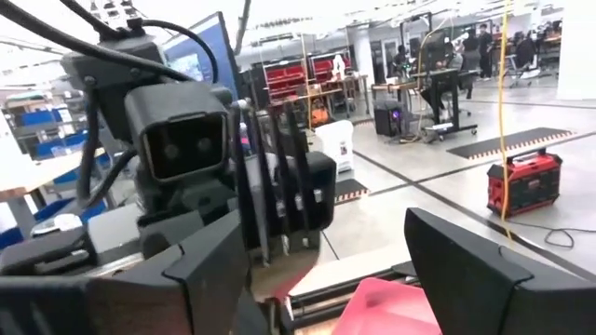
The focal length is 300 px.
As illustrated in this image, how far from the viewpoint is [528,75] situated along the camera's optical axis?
5792 millimetres

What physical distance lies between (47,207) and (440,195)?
323.1 centimetres

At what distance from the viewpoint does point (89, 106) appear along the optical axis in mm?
190

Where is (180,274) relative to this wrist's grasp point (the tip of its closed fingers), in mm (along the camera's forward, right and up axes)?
(-49, -35, -3)

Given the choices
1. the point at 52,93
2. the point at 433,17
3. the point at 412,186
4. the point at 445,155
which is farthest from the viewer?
the point at 433,17

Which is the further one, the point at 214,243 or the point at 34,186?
the point at 34,186

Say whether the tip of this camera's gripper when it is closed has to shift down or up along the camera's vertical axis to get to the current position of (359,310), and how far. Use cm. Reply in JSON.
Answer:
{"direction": "down", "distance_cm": 25.2}

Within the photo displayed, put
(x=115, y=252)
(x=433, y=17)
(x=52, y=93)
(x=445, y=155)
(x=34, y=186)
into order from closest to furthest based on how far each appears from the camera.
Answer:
(x=115, y=252)
(x=34, y=186)
(x=445, y=155)
(x=52, y=93)
(x=433, y=17)

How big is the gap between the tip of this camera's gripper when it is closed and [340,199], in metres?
3.03

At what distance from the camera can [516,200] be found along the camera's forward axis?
221.4 centimetres

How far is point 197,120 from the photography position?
16.1 centimetres

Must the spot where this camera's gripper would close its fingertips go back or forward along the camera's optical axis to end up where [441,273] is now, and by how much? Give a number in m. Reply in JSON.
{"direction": "back", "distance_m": 0.027}

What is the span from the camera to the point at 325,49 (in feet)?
17.95

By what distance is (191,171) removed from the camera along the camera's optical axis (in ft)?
0.59

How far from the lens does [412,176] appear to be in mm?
3298

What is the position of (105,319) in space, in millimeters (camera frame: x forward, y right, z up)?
(38, -25, -19)

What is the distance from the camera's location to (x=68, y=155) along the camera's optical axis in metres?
2.60

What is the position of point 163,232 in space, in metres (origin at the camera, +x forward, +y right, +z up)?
(0.149, -0.069, -0.031)

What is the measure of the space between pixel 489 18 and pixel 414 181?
4020 mm

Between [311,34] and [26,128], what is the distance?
173.55 inches

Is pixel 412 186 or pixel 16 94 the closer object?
pixel 412 186

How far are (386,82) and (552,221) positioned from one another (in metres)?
3.77

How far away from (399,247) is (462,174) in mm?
2756

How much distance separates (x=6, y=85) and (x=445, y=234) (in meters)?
5.72

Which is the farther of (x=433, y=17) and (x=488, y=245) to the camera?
(x=433, y=17)

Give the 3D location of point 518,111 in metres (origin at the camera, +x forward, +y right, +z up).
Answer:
(4.874, 3.527, 0.947)

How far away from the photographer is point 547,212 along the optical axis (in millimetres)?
2230
